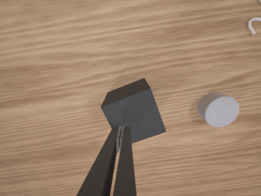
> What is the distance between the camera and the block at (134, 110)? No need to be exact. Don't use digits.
one hundred thirty-nine millimetres
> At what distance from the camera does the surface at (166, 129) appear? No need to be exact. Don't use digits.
two hundred eleven millimetres
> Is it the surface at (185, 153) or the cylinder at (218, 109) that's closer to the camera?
the cylinder at (218, 109)
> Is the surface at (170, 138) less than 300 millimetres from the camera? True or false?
true
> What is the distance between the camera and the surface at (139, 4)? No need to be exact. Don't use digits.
one hundred fifty-five millimetres
